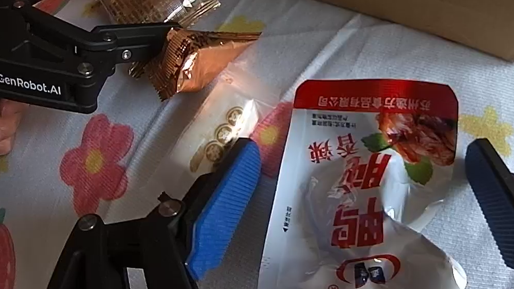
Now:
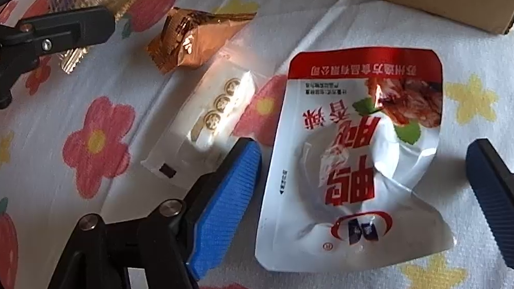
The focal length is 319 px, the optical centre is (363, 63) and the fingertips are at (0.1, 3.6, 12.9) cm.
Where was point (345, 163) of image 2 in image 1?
[353, 204]
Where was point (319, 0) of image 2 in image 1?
[328, 21]
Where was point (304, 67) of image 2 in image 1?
[311, 96]
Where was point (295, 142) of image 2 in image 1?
[301, 177]
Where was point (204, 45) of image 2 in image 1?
[205, 68]
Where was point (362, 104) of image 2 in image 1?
[372, 139]
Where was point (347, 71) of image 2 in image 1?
[357, 104]
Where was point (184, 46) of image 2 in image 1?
[184, 71]
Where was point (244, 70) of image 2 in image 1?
[247, 98]
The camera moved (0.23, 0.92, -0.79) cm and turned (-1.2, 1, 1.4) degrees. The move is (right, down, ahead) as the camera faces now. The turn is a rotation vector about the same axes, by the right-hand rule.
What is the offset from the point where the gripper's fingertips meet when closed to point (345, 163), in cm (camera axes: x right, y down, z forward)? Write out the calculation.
Match in image 1: (353, 204)
Lens distortion: too large to triangulate
Depth by eye ≈ 9.7 cm
Right of the camera ≈ -0.6 cm
Down from the camera ≈ 3.2 cm
From the fingertips = (right, down, depth) - fingertips = (-0.6, 3.2, 9.7) - (0.1, 3.6, 12.9) = (-0.7, -0.4, -3.2) cm
Between the fingers? maybe
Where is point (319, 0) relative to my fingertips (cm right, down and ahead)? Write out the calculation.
Match in image 1: (328, 21)
Lens distortion: small
Without the rotation = (328, 21) rotated by (1.2, -1, -1.4) degrees = (321, 15)
Shift in y = 15 - 0 = 15 px
Pixels from centre = 15 - 63 = -48 px
Depth = (focal length · move down - pixels from centre · move ahead) / shift = (319 · 0.92 - (-48) · (-0.79)) / 15 = (293.48 - 37.92) / 15 = 255.56 / 15 = 17.0 cm
Right of the camera = (x - centre x) · depth / focal length = (319 - 363) · 17.0 / 319 = -2.3 cm
Down from the camera = (y - centre y) · depth / focal length = (0 - 63) · 17.0 / 319 = -3.4 cm
From the fingertips = (right, down, depth) - fingertips = (-2.3, -3.4, 17.0) - (0.1, 3.6, 12.9) = (-2.4, -7.0, 4.1) cm
Between the fingers? no
